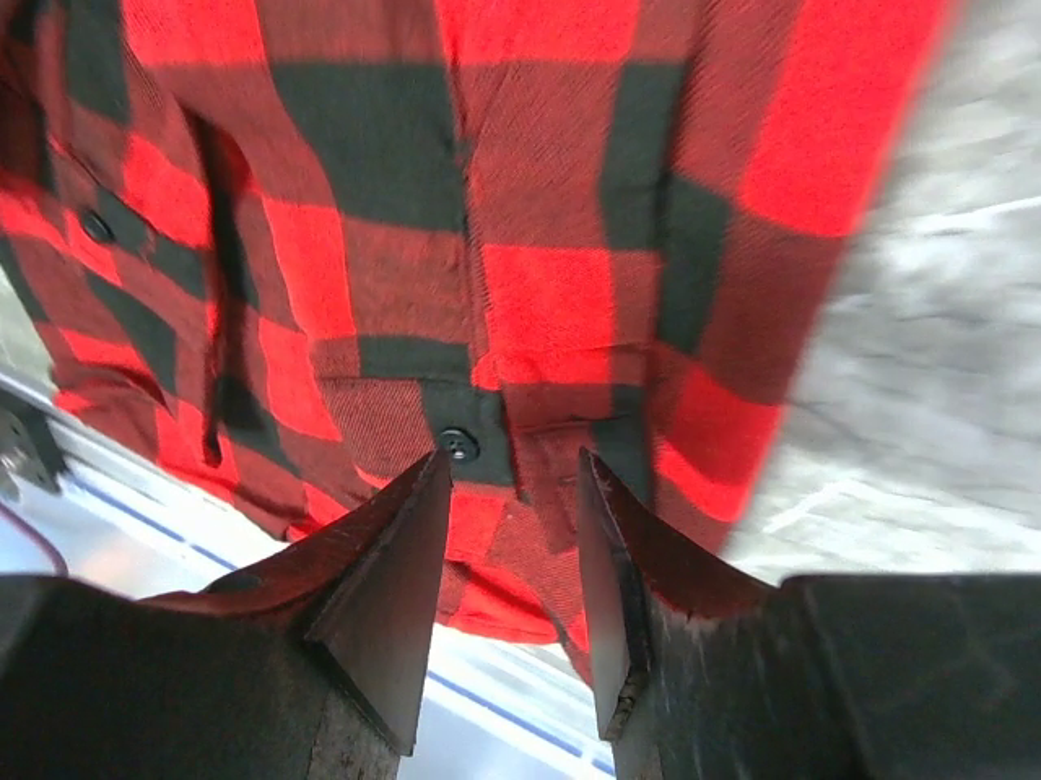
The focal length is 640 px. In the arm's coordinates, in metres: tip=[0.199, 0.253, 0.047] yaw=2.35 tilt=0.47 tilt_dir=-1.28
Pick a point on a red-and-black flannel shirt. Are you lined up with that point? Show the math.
Red-and-black flannel shirt: pixel (322, 239)
Spot straight below the gripper: (550, 407)
Offset right in the picture ≈ -0.062 m
Offset up in the picture ≈ 0.036 m
Picture right, in the arm's axes = (cos(yaw), sin(yaw)) = (cos(2.35), sin(2.35)) = (-0.703, 0.711)
Picture up, in the arm's axes = (-sin(yaw), cos(yaw)) = (-0.711, -0.703)
Move = offset right × picture right + offset up × picture up = -0.062 × (-0.703, 0.711) + 0.036 × (-0.711, -0.703) = (0.018, -0.069) m
Target = tip + move = (0.199, 0.253) + (0.018, -0.069) = (0.217, 0.184) m
Distance to move = √(0.018² + (-0.069)²) = 0.071 m
Lined up (within 0.02 m)? 0.071 ≥ 0.02, so no
